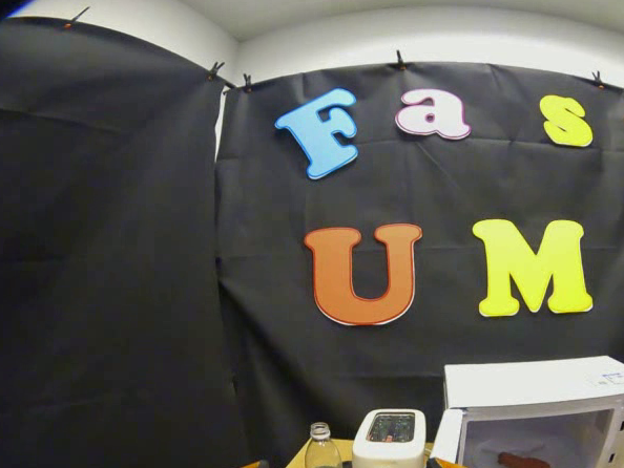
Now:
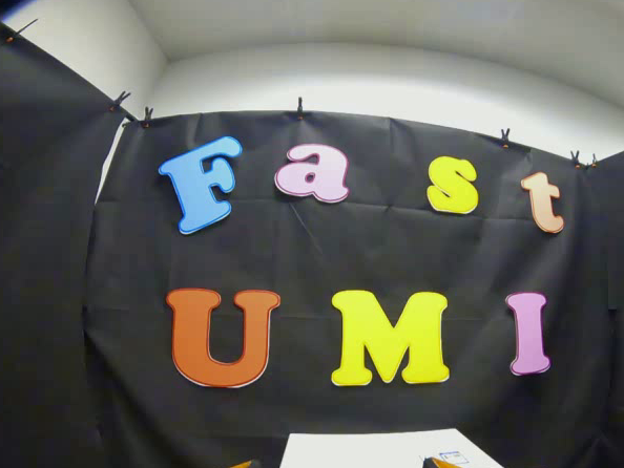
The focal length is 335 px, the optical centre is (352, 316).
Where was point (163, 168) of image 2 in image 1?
[279, 122]
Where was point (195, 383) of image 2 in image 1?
[340, 323]
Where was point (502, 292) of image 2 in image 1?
out of view
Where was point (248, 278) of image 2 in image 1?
[386, 214]
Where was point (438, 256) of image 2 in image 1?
[567, 186]
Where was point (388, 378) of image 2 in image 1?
[534, 307]
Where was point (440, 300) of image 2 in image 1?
[577, 228]
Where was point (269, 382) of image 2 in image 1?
[417, 316]
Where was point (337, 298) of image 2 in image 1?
[478, 228]
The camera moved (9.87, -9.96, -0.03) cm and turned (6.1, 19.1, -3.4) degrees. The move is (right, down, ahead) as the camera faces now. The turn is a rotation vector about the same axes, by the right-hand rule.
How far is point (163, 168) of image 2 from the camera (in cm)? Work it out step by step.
In image 1: (279, 122)
Lens distortion: too large to triangulate
Depth ≈ 79.6 cm
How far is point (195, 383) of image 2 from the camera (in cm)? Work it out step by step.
In image 1: (340, 323)
Lens distortion: too large to triangulate
Depth ≈ 78.5 cm
